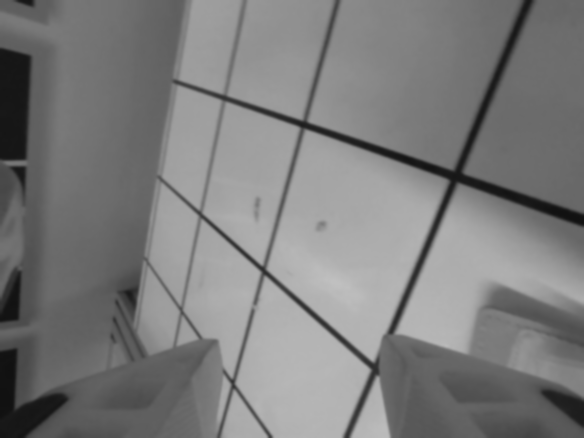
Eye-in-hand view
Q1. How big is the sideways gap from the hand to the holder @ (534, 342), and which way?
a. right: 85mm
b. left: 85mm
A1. a

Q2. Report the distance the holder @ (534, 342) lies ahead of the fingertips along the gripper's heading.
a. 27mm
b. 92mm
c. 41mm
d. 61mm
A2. a

